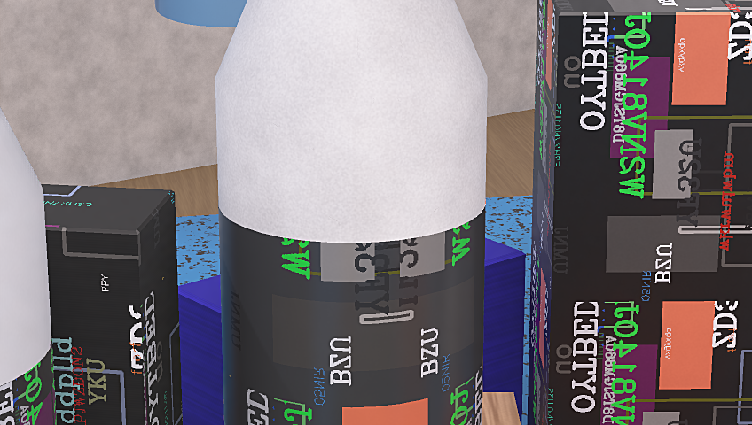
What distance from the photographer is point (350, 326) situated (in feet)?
1.77

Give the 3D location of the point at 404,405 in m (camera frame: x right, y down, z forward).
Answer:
(0.008, 0.053, 0.549)

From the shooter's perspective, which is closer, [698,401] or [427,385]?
[427,385]

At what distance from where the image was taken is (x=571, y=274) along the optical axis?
628 mm

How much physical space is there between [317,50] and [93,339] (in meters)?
0.10

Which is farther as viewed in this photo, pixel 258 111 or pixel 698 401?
pixel 698 401

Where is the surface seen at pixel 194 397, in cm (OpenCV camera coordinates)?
(-6.5, 6.7, 71.8)

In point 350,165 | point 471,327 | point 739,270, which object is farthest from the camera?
point 739,270

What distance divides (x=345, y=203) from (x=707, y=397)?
0.567 feet

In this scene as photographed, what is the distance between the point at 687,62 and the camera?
0.61m

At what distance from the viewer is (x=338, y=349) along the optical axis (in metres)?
0.54

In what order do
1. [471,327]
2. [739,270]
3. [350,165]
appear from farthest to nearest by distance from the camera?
[739,270]
[471,327]
[350,165]

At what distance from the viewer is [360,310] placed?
1.763ft

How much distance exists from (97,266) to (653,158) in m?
0.19

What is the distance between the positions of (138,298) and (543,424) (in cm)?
18.4

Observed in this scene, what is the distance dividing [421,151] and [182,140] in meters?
3.51

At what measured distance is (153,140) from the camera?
3.98 metres

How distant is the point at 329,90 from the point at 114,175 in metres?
3.46

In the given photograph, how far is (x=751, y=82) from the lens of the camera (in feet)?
2.00

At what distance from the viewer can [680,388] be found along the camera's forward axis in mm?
640

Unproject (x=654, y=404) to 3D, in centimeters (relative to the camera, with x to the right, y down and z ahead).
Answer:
(9.0, 6.2, 64.2)

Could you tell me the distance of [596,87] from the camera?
0.61 metres
